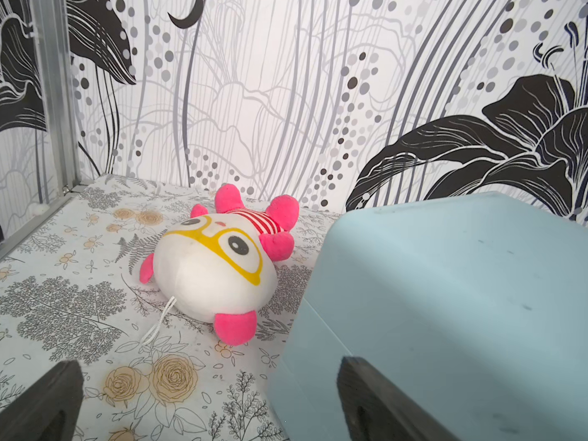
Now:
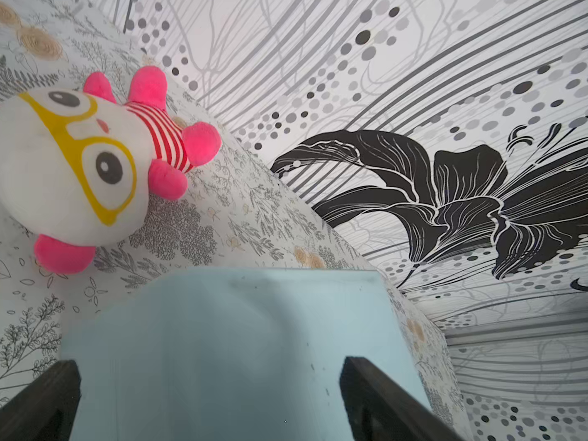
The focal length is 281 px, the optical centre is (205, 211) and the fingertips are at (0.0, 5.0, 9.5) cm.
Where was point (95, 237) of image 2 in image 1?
[252, 300]
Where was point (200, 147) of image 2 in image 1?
[285, 213]
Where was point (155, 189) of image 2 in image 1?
[272, 254]
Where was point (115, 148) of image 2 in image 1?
[235, 232]
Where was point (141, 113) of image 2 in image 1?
[234, 212]
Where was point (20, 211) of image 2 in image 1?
[199, 300]
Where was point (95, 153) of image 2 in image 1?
[225, 239]
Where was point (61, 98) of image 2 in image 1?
[190, 222]
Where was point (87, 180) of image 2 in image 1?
[230, 258]
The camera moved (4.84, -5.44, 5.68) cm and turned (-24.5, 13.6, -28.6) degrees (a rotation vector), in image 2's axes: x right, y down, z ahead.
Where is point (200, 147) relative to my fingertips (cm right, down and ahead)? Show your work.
Match in image 1: (285, 213)
Lens distortion: small
With the camera's turn undone = (285, 213) rotated by (24.5, -13.6, 28.6) degrees = (240, 117)
Shift in x = 240 − 200 = 40 px
Pixels from centre = 240 − 205 = 35 px
Depth = (focal length × move right − pixels from centre × move ahead) / shift = (281 × 4.84 − 35 × 5.68) / 40 = (1360.04 − 198.8) / 40 = 1161.24 / 40 = 29.0 cm
Right of the camera ≈ -0.6 cm
Down from the camera ≈ -6.2 cm
From the fingertips = (right, down, depth) − fingertips = (-0.6, -6.2, 29.0) − (0.0, 5.0, 9.5) = (-0.6, -11.2, 19.5) cm
Between the fingers? no
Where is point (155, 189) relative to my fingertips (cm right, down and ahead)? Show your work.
Match in image 1: (272, 254)
Lens distortion: small
With the camera's turn undone = (272, 254) rotated by (24.5, -13.6, 28.6) degrees = (208, 147)
Shift in x = 208 − 155 = 53 px
Pixels from centre = 208 − 205 = 3 px
Depth = (focal length × move right − pixels from centre × move ahead) / shift = (281 × 4.84 − 3 × 5.68) / 53 = (1360.04 − 17.04) / 53 = 1343 / 53 = 25.3 cm
Right of the camera = (x − centre x) × depth / focal length = (155 − 205) × 25.3 / 281 = -4.5 cm
Down from the camera = (y − centre y) × depth / focal length = (189 − 211) × 25.3 / 281 = -2.0 cm
From the fingertips = (right, down, depth) − fingertips = (-4.5, -2.0, 25.3) − (0.0, 5.0, 9.5) = (-4.5, -7.0, 15.8) cm
Between the fingers? no
